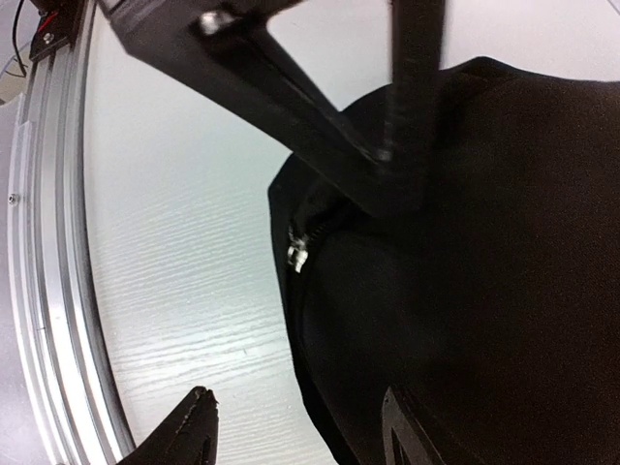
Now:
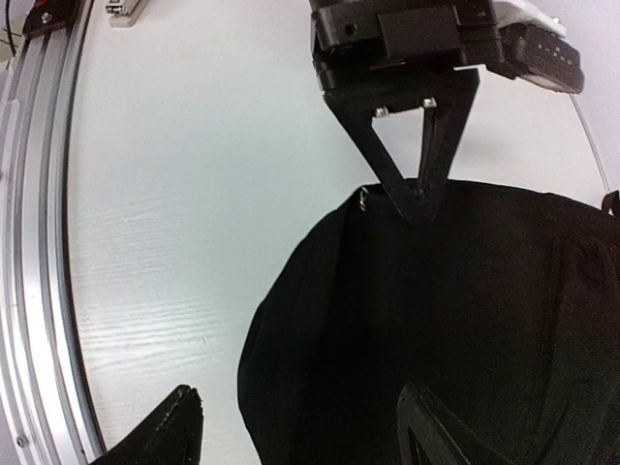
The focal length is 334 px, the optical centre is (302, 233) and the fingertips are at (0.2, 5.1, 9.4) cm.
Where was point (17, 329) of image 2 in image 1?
[47, 354]
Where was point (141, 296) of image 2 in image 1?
[170, 306]
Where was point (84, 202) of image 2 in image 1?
[103, 210]
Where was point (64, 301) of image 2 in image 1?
[90, 320]
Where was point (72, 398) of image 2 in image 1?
[105, 424]
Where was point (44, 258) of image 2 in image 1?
[65, 276]
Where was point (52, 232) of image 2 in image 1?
[72, 247]
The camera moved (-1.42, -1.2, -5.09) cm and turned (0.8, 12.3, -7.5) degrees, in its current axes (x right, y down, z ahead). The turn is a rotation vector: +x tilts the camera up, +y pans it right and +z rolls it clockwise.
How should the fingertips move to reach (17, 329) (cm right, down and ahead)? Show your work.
In image 1: (47, 354)
Lens distortion: large, but it mostly cancels out here
Without the rotation = (47, 354) rotated by (-0.8, -12.3, 7.5) degrees = (-112, 340)
Disparity in x = -112 - 17 = -129 px
Pixels from centre = -112 - 302 = -414 px
Depth = (focal length * move right - pixels from centre * move ahead) / disparity = (334 * (-1.42) - (-414) * (-5.09)) / (-129) = (-474.28 - 2107.26) / (-129) = -2581.54 / (-129) = 20.0 cm
Right of the camera ~ -23.8 cm
Down from the camera ~ 8.1 cm
From the fingertips = (right, down, depth) - fingertips = (-23.8, 8.1, 20.0) - (0.2, 5.1, 9.4) = (-24.0, 3.0, 10.6) cm
Would closing now pinch that exact spot? no
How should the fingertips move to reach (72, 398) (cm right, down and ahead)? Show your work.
In image 1: (105, 424)
Lens distortion: large, but it mostly cancels out here
Without the rotation = (105, 424) rotated by (-0.8, -12.3, 7.5) degrees = (-41, 428)
Disparity in x = -41 - 72 = -113 px
Pixels from centre = -41 - 302 = -343 px
Depth = (focal length * move right - pixels from centre * move ahead) / disparity = (334 * (-1.42) - (-343) * (-5.09)) / (-113) = (-474.28 - 1745.87) / (-113) = -2220.15 / (-113) = 19.6 cm
Right of the camera ~ -18.1 cm
Down from the camera ~ 12.9 cm
From the fingertips = (right, down, depth) - fingertips = (-18.1, 12.9, 19.6) - (0.2, 5.1, 9.4) = (-18.3, 7.8, 10.2) cm
Would closing now pinch that exact spot? no
